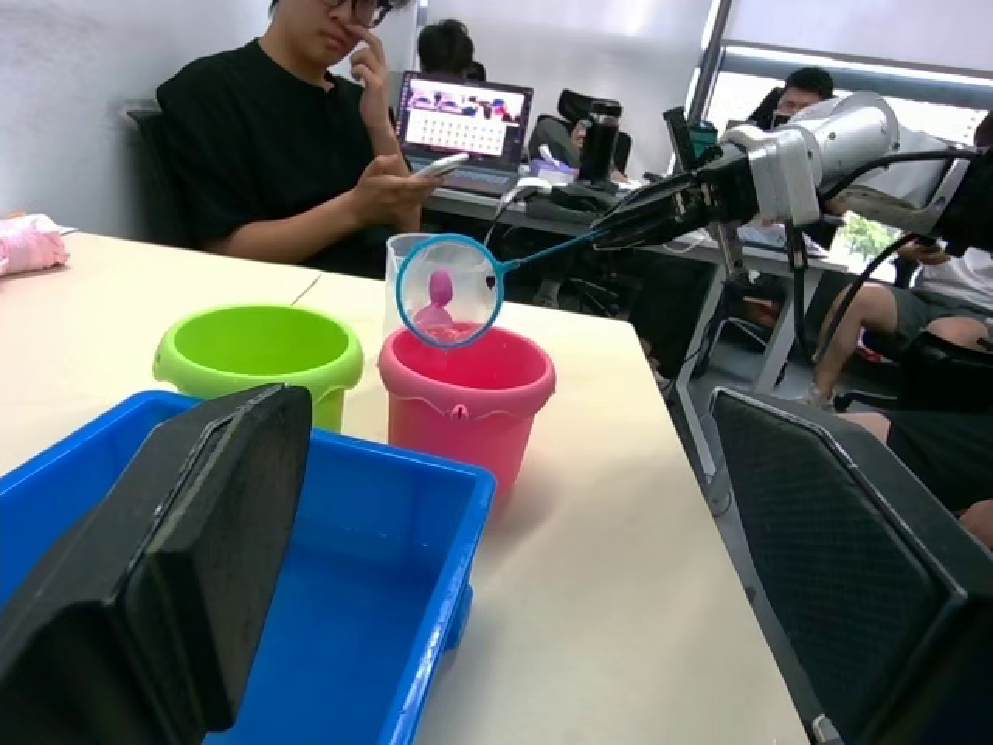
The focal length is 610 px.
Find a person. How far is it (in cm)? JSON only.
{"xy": [297, 140], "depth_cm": 101.7}
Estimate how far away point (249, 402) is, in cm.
7.9
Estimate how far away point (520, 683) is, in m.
0.29
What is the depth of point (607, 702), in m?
0.29
